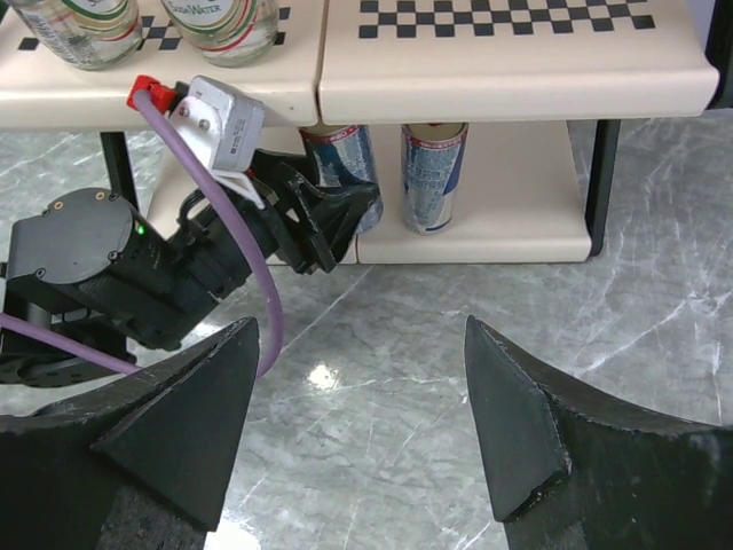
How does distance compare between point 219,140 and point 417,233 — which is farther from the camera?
point 417,233

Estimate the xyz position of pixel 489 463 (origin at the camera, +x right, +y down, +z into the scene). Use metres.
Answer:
(0.029, 0.049, 0.114)

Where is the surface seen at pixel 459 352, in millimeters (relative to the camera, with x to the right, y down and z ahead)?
(80, 76, 428)

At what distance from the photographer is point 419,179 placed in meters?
0.381

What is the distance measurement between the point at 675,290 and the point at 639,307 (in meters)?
0.042

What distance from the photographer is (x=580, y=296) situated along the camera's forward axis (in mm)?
444

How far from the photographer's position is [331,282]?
46.6 cm

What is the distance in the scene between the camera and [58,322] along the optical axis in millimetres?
259

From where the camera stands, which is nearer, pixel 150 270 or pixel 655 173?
pixel 150 270

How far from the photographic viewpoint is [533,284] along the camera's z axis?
1.483 ft

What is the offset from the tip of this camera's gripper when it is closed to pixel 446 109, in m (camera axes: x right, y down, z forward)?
(0.048, -0.118, 0.124)

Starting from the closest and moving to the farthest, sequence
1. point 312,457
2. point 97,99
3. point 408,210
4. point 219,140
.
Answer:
point 219,140
point 97,99
point 312,457
point 408,210

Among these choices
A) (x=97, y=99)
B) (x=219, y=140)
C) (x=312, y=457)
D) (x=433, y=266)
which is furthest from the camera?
(x=433, y=266)

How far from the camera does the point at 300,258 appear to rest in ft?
1.114

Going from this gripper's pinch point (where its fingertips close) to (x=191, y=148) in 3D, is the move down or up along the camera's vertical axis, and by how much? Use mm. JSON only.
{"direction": "up", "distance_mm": 86}

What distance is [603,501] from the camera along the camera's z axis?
0.059 meters

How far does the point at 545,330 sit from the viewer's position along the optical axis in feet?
1.417

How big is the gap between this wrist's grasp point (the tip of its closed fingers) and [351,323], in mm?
299

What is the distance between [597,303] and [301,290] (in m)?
0.295

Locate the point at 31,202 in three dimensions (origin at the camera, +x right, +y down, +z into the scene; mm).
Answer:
(-411, -84, 532)

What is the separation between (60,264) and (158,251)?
0.153ft

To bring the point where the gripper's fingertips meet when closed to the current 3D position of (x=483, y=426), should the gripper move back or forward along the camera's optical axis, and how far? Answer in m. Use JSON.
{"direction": "back", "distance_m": 0.030}

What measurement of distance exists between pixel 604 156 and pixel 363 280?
25.5 centimetres

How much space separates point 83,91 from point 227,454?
270 mm

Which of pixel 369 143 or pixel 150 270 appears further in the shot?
pixel 369 143

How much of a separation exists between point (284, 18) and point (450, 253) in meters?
0.255

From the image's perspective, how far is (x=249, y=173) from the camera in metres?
0.295
